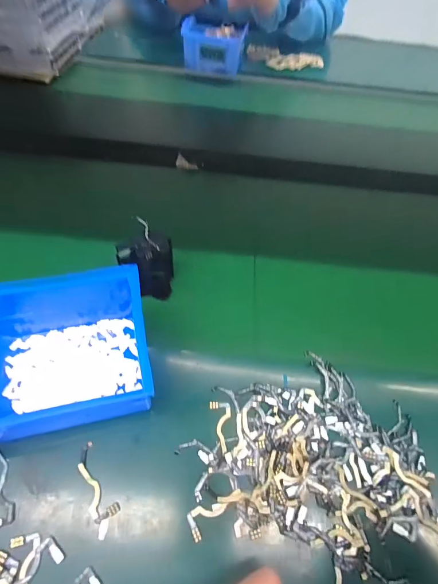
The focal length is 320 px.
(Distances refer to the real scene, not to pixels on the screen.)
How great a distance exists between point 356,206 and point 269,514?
44.7 cm

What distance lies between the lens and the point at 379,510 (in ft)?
0.79

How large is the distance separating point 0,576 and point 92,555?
0.182 feet

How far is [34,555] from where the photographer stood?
0.709 ft

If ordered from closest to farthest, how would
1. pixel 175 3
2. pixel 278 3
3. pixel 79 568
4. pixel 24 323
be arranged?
pixel 79 568 < pixel 24 323 < pixel 278 3 < pixel 175 3

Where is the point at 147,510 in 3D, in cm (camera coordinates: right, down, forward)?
(-5.2, 15.8, 23.4)

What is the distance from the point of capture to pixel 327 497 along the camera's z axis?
0.24m

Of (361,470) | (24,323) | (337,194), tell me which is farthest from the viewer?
(337,194)

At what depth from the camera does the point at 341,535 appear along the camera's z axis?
23.3 cm

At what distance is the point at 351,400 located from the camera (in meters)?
0.29

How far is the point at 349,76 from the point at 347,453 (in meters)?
1.18

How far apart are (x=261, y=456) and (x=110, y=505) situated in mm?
115

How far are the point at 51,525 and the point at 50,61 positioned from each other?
0.73 meters

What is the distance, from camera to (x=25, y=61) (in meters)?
0.58

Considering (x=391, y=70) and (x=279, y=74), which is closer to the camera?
(x=279, y=74)

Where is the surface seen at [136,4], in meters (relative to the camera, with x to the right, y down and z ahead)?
(-0.202, -0.702, 0.791)

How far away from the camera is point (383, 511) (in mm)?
240

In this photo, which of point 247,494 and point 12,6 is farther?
point 12,6

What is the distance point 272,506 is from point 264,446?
0.130ft

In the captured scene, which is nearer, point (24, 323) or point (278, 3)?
point (24, 323)

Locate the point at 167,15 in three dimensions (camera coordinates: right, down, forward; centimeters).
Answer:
(-12.7, -67.7, 79.4)

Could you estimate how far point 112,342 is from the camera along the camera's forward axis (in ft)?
0.96

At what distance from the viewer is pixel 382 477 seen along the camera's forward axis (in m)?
0.25
